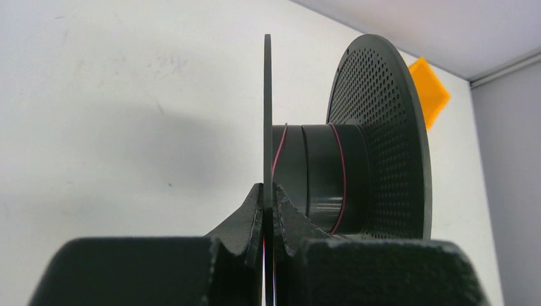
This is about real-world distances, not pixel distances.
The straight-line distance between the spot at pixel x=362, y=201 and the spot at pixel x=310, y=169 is 3.6 cm.
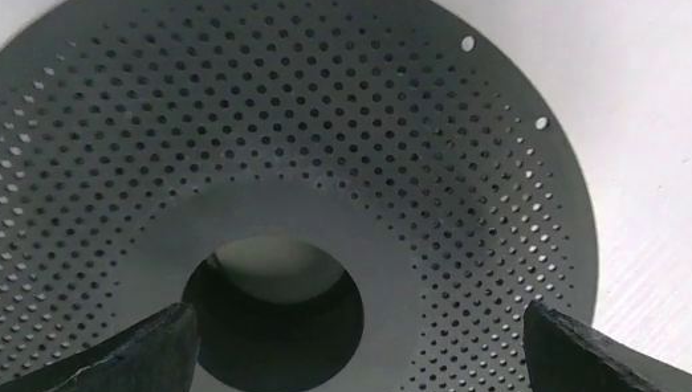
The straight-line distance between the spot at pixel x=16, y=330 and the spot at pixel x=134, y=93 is 8.8 cm.
